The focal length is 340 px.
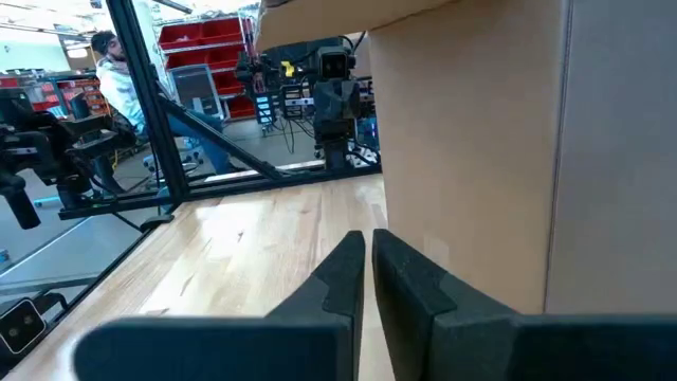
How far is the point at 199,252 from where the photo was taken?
1.710 feet

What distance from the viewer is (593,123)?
0.15 metres

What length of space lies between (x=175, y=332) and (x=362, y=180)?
705 mm

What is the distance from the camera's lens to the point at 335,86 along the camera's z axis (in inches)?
22.80

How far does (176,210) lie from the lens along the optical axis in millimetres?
725

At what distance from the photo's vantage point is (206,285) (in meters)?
0.43

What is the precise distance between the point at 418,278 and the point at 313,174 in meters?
0.71

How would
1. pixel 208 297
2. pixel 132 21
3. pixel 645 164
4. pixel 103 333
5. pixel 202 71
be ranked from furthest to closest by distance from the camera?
pixel 202 71, pixel 132 21, pixel 208 297, pixel 645 164, pixel 103 333

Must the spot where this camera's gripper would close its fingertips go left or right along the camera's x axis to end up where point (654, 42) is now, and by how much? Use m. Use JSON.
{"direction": "right", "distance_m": 0.113}

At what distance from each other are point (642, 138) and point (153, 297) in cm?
47.6

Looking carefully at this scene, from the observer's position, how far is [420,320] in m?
0.06

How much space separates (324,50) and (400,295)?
0.57 meters

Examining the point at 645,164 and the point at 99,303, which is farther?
the point at 99,303

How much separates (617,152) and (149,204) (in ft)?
2.67

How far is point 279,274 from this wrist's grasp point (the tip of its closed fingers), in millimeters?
345

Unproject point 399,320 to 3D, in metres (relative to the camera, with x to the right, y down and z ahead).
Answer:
(0.013, 0.028, 0.075)

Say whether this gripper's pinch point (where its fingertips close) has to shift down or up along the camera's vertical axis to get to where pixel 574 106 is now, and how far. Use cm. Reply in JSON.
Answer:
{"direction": "up", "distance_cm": 5.7}

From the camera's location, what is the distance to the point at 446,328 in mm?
53

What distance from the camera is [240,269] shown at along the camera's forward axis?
456mm

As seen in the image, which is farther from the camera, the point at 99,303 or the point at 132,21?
the point at 132,21

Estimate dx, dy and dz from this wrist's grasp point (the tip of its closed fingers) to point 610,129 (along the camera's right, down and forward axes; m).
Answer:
(0.110, -0.046, 0.042)

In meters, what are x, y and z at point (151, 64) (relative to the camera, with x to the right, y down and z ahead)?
(-0.365, -0.249, 0.665)

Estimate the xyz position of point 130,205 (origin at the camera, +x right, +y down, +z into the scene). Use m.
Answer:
(-0.461, 0.031, 0.755)

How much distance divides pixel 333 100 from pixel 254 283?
313 mm

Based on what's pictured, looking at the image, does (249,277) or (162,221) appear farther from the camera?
(162,221)

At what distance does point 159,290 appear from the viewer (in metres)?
0.43

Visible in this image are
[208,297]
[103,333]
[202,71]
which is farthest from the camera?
[202,71]
